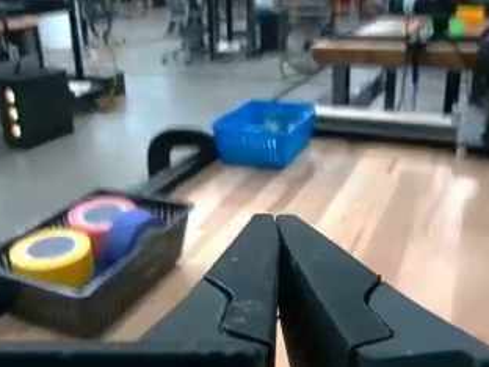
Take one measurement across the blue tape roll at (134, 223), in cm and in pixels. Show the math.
Physical size ≈ 4.7 cm
Edge pixels: (103, 251), (147, 214)
Size in pixels = √((147 - 103)² + (251 - 214)²) = 57 px
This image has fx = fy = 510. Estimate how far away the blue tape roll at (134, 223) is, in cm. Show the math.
Depth = focal length · physical size / size in pixels = 510 · 4.7 / 57 = 42.1 cm
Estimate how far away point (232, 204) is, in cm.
57.9
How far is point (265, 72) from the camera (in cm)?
525.9
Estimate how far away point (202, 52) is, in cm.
576.8
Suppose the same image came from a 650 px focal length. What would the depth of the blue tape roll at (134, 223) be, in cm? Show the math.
Depth = focal length · physical size / size in pixels = 650 · 4.7 / 57 = 53.6 cm
